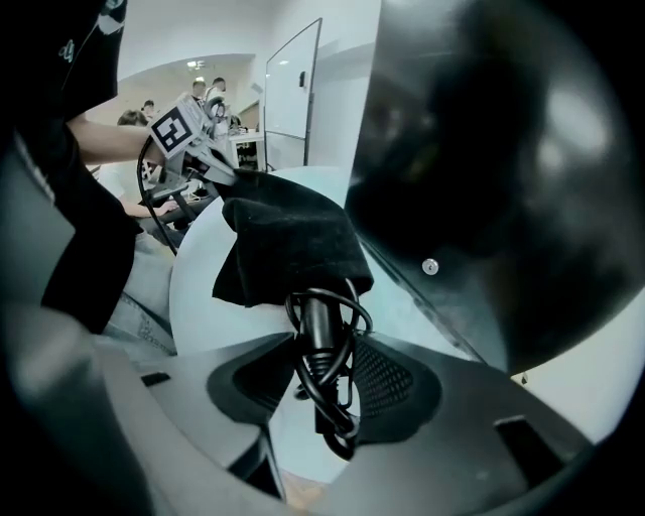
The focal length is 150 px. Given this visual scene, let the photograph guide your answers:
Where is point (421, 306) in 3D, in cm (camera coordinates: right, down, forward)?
(14.6, 7.7, 19.7)

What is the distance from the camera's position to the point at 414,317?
0.187 meters

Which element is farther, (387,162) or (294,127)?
(294,127)

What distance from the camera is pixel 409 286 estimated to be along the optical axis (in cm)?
20.5

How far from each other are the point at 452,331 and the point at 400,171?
0.733ft

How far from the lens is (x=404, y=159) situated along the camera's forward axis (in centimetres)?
15.5

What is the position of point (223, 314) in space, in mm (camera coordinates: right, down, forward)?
(-134, 79, 173)

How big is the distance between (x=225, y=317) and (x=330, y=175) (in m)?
0.610

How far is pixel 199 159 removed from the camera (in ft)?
0.620

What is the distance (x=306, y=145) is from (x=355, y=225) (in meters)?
0.947

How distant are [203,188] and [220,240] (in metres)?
1.236

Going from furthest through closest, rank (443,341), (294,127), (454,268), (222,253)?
(294,127) → (222,253) → (443,341) → (454,268)

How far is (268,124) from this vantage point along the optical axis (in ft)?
4.456

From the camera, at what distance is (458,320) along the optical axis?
0.485 feet

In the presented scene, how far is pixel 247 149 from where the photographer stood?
2124 mm

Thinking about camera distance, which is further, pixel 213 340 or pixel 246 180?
pixel 246 180

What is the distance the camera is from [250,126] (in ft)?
6.635

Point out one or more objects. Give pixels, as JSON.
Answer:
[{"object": "black corded hair dryer handle", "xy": [317, 323]}]
